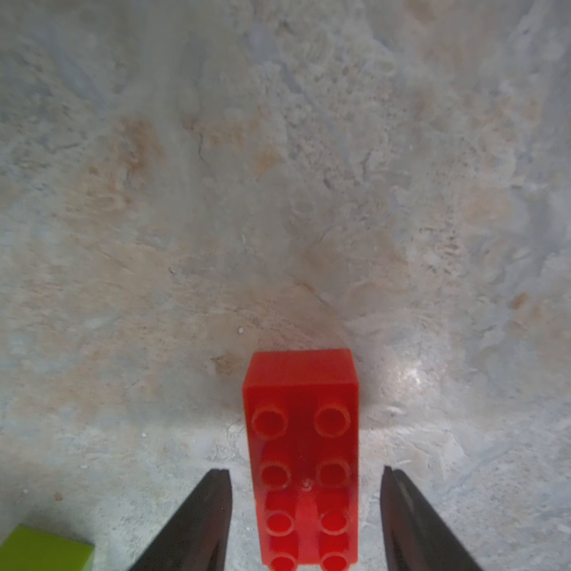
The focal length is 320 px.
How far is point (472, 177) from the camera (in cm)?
8.3
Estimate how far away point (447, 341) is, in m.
0.10
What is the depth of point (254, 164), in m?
0.08
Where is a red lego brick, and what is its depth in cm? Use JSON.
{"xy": [303, 459], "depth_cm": 8.8}
